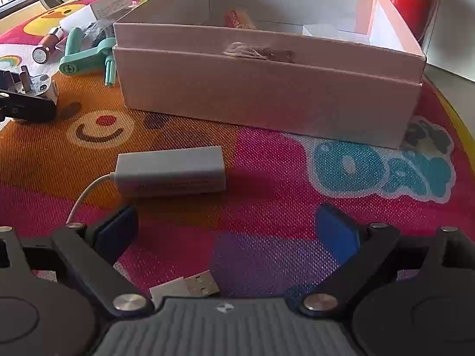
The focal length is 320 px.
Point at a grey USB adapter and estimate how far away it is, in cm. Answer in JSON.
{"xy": [171, 172], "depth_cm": 16.5}
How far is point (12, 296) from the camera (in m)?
0.047
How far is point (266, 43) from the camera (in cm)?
17.8
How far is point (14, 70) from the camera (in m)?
0.303
